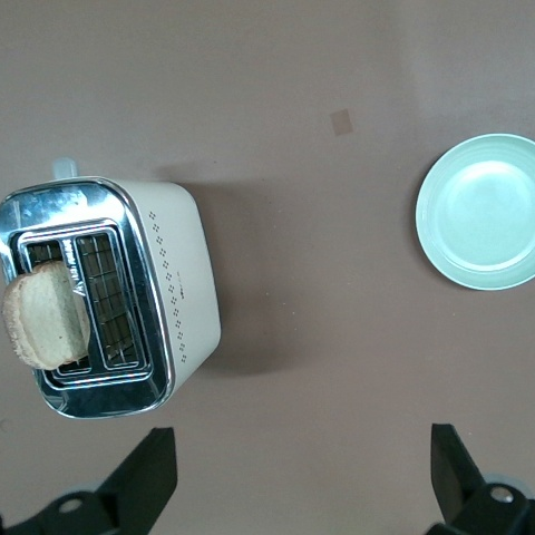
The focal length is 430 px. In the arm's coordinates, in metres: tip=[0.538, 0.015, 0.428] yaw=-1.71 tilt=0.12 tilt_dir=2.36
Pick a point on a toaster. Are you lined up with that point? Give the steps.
Toaster: at (127, 239)
Spot straight below the gripper: (348, 259)
Gap right in the picture ≈ -0.206 m
Gap up in the picture ≈ 0.051 m
Picture right, in the arm's axes = (cos(yaw), sin(yaw)) = (cos(-1.71), sin(-1.71)) = (-0.139, -0.990)
Picture up, in the arm's axes = (-sin(yaw), cos(yaw)) = (0.990, -0.139)
Move = gap right × picture right + gap up × picture up = -0.206 × (-0.139, -0.990) + 0.051 × (0.990, -0.139) = (0.079, 0.197) m
New position = tip + move = (0.538, 0.015) + (0.079, 0.197) = (0.617, 0.212) m
Length of the move = √(0.079² + 0.197²) = 0.212 m
Lined up (within 0.02 m)? 0.212 ≥ 0.02, so no
